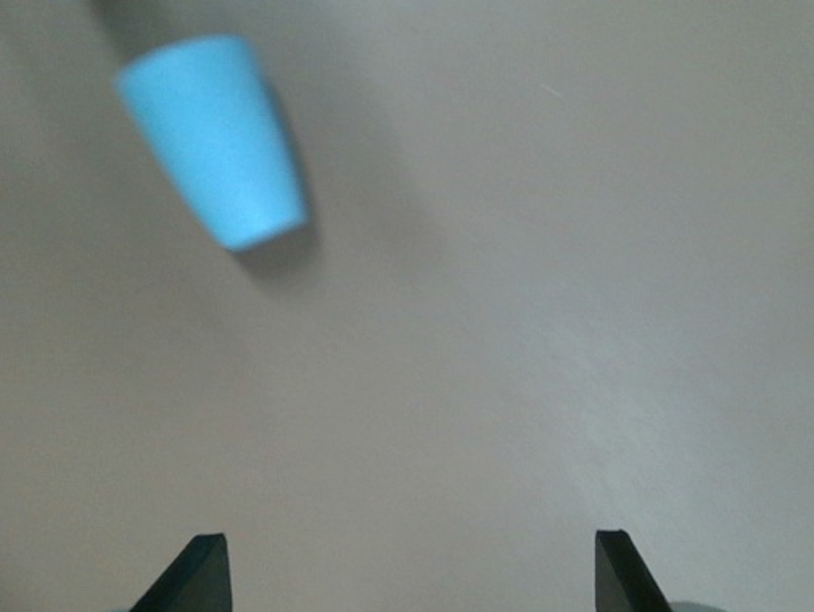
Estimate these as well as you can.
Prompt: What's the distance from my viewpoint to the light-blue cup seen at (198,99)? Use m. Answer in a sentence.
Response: Relative to the camera, the light-blue cup seen at (198,99) sits at a depth of 0.325 m.

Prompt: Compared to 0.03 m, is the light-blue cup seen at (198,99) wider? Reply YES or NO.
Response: YES

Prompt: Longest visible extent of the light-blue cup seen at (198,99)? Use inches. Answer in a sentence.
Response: The overall length of the light-blue cup seen at (198,99) works out to 4.3 in.

